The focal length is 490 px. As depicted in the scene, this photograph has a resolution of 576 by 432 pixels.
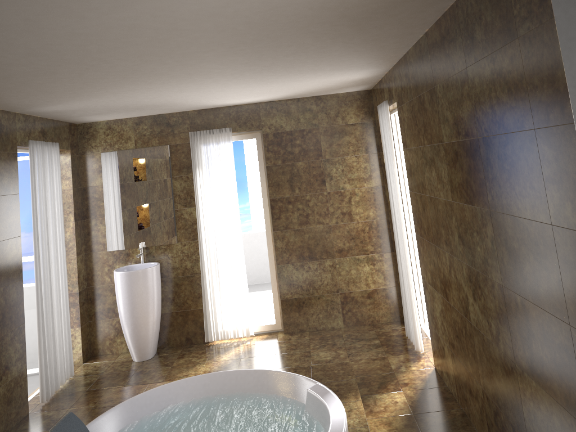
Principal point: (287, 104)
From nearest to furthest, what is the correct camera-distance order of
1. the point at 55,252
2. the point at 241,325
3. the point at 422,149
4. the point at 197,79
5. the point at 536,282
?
the point at 536,282, the point at 422,149, the point at 197,79, the point at 55,252, the point at 241,325

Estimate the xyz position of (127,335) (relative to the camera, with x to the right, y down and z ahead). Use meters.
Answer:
(-1.60, 2.30, 4.84)

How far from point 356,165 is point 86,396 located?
3.31 meters

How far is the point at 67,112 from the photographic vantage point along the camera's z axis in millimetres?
4612

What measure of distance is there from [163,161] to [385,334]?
2.93 m

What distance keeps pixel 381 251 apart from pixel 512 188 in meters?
3.36

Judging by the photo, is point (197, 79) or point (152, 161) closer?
point (197, 79)

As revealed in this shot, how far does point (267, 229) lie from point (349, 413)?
2.40 meters

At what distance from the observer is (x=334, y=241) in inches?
207

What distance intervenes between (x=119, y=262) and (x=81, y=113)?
5.59 ft

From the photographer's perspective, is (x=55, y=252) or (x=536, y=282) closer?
(x=536, y=282)

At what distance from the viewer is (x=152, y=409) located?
3.58 meters

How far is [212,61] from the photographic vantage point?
10.6 ft

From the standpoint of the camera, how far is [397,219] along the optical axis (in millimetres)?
4563

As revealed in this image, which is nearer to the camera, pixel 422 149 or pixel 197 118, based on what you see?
pixel 422 149

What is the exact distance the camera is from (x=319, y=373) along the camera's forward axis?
3810 mm

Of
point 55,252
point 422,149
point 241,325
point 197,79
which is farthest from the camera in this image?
point 241,325

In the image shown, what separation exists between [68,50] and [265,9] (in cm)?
112

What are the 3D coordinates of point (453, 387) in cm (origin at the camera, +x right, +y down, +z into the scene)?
(117, 201, 345)

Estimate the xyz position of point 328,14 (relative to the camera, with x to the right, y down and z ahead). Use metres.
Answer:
(0.21, -0.46, 2.51)

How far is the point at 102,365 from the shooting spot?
16.0 ft

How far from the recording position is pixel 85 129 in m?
5.48

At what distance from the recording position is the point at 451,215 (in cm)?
303
